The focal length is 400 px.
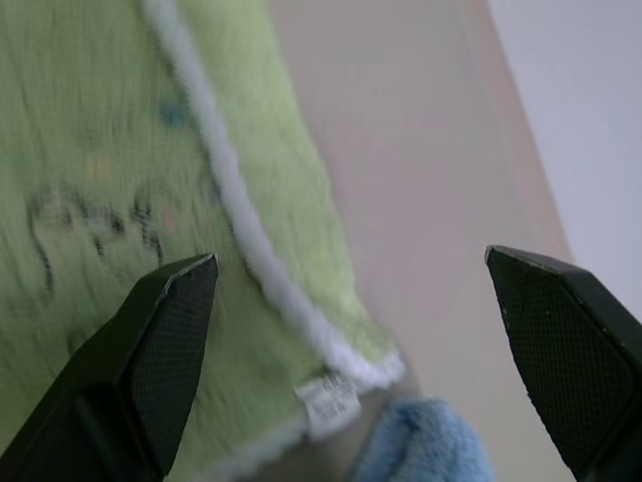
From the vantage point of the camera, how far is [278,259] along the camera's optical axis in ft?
0.379

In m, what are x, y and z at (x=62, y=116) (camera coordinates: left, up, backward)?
(0.060, 0.029, -0.093)

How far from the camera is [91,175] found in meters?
0.094

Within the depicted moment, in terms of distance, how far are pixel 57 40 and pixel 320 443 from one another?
0.132m

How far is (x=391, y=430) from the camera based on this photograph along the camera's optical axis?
0.132 m

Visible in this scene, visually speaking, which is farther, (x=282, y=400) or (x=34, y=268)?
(x=282, y=400)

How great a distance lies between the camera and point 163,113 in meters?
0.104

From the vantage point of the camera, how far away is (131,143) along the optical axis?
100 mm

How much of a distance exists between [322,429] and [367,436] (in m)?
0.024

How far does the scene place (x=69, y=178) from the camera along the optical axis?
9.1cm

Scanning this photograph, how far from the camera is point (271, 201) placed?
4.68 inches

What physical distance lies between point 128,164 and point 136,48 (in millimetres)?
31

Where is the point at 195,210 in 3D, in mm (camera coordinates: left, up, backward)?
(32, 8, -106)

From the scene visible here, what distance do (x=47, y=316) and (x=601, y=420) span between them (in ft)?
0.348

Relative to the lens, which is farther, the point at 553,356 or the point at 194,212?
the point at 194,212

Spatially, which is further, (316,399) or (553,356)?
(316,399)

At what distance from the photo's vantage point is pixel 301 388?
0.394ft

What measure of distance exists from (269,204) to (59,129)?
5.5cm

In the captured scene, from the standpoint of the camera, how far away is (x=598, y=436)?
6.3cm

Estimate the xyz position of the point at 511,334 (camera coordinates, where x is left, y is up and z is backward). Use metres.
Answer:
(-0.045, -0.022, -0.091)
